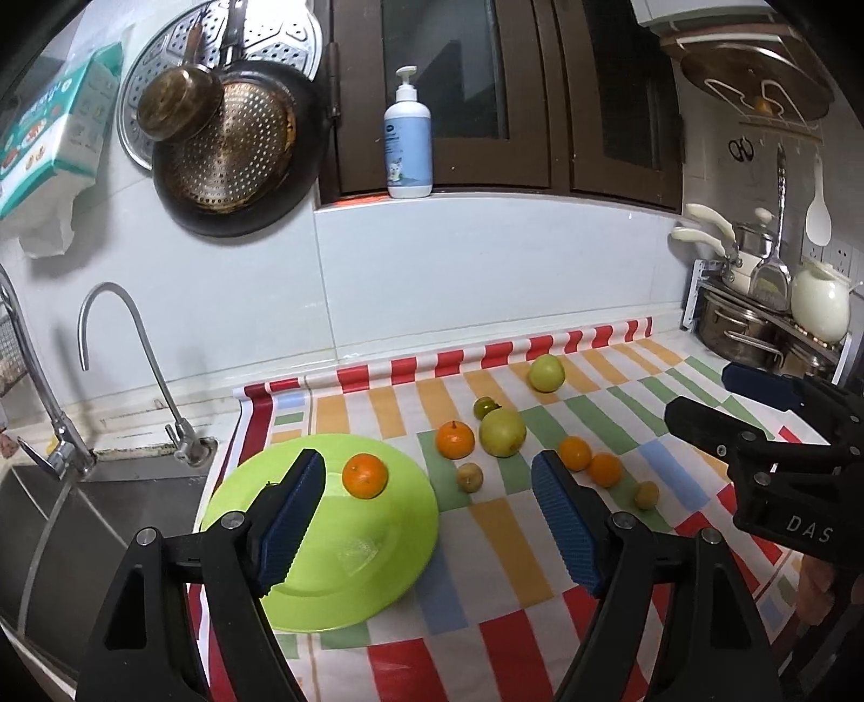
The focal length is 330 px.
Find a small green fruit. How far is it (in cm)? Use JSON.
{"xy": [547, 371], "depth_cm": 41.1}
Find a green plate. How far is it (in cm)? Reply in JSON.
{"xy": [364, 552], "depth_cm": 23.7}
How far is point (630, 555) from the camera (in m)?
0.058
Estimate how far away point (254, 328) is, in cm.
40.0
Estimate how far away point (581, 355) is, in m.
0.508
